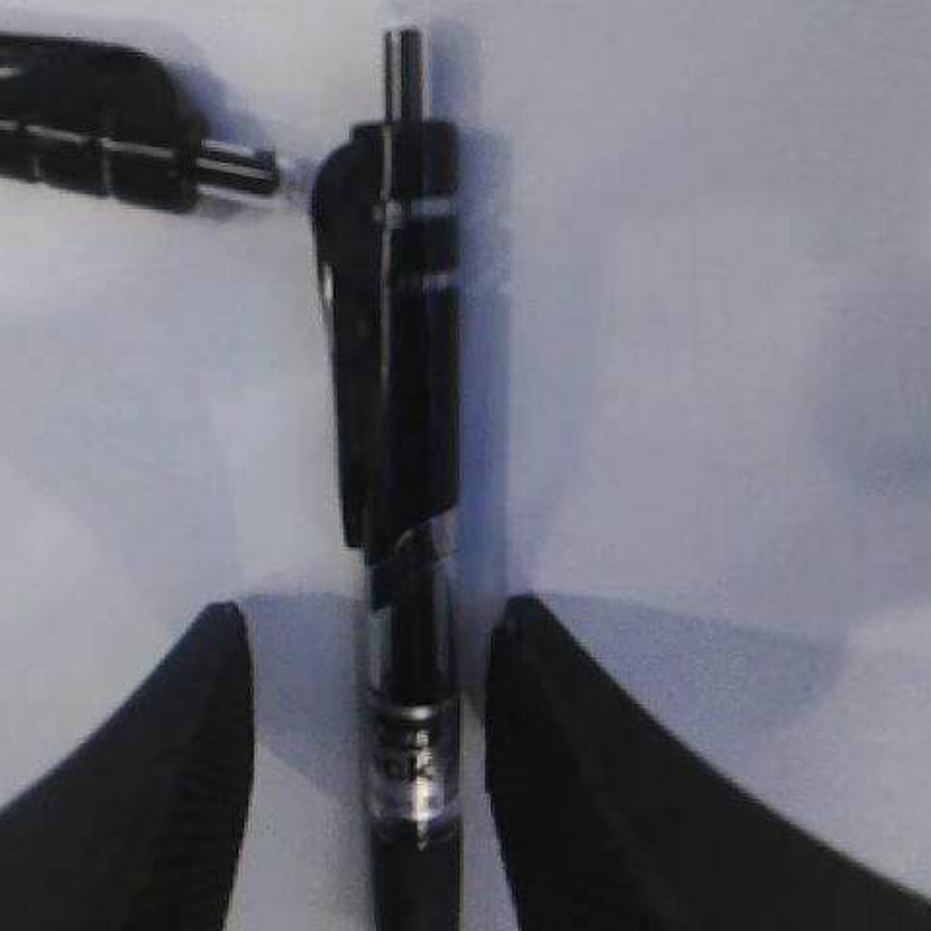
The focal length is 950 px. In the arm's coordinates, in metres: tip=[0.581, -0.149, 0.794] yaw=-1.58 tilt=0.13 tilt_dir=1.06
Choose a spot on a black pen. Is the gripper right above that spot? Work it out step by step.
Black pen: at (400, 584)
Going straight down, the gripper lands at: (365, 628)
Offset right in the image ~ 0.004 m
Offset up in the image ~ 0.010 m
Image right, in the arm's axes = (cos(yaw), sin(yaw)) = (cos(-1.58), sin(-1.58)) = (-0.009, -1.000)
Image up, in the arm's axes = (-sin(yaw), cos(yaw)) = (1.000, -0.009)
Move = offset right * image right + offset up * image up = 0.004 * (-0.009, -1.000) + 0.010 * (1.000, -0.009) = (0.010, -0.004) m
Target = tip + move = (0.581, -0.149) + (0.010, -0.004) = (0.591, -0.153) m
Distance to move = sqrt(0.010**2 + (-0.004)**2) = 0.011 m
Lined up (within 0.02 m)? 0.011 < 0.02, so yes
